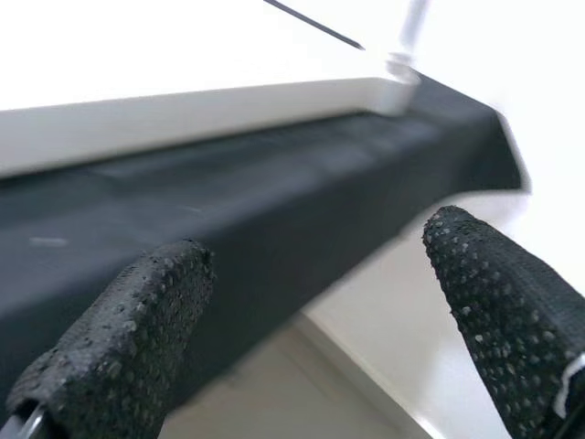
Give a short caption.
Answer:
White object on a black surface, seen between gripper fingers
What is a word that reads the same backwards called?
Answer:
A palindrome
how far away is the surface at (347, 371) from the camera in this shot
Answer:
Close to 87.9cm.
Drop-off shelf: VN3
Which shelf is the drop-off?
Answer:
The drop-off shelf is VN3.
The surface at (186, 242) — depth?
Answer:
9.2cm.
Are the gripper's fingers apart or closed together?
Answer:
The gripper's fingers are apart.
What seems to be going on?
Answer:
Possibly handling or assembling a white piece
